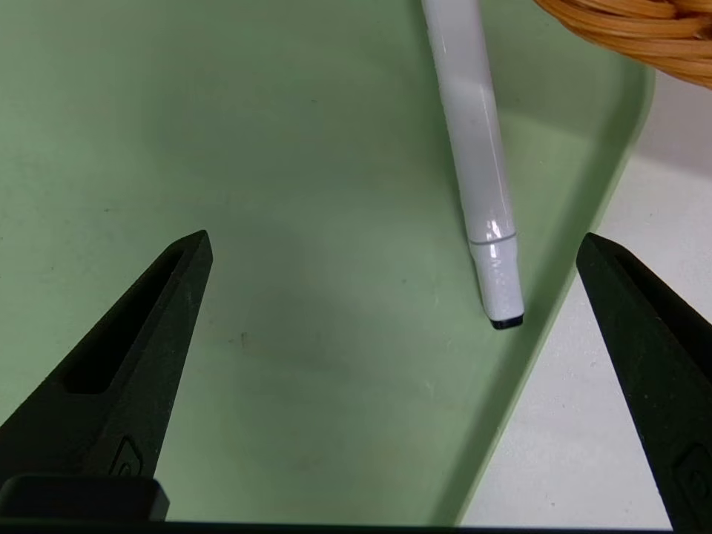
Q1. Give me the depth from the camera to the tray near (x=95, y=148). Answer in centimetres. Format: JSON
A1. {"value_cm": 16.8}

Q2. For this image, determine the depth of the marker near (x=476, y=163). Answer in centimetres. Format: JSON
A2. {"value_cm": 15.2}

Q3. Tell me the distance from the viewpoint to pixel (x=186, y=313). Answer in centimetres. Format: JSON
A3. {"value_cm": 10.4}

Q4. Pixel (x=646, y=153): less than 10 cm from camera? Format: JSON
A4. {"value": false}

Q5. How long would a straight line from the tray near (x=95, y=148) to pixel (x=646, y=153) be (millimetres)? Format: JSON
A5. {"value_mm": 196}

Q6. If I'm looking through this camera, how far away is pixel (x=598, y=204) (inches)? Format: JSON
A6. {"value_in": 6.7}

